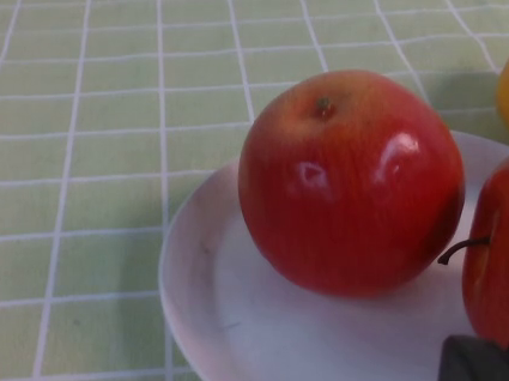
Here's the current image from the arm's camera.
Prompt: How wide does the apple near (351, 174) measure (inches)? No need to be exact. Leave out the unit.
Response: 3

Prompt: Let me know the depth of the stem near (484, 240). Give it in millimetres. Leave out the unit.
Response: 227

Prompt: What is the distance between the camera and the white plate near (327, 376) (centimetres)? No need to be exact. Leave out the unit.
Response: 25

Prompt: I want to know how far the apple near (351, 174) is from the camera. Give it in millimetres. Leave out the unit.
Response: 227

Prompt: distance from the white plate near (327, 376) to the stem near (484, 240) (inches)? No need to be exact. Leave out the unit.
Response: 3

